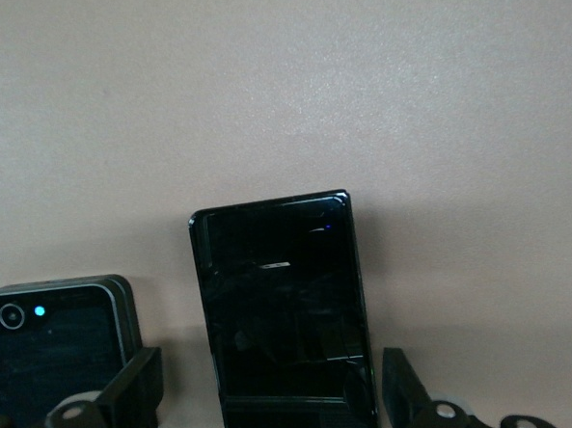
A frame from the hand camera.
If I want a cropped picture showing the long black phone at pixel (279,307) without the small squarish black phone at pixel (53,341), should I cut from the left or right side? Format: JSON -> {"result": "left"}
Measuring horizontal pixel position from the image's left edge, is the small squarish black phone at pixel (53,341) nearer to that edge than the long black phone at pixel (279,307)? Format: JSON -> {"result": "yes"}
